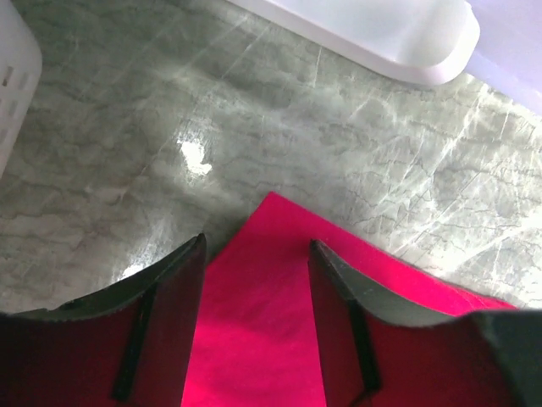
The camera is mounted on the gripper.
To line the gripper up with the white basket seen at 19,48, it needs to move 0.08m left.
Measured along the approach axis, the fingertips are short of the white basket seen at 19,48 by 0.03m.
Distance from the fingertips to the red cloth seen at 255,351: 0.06m.
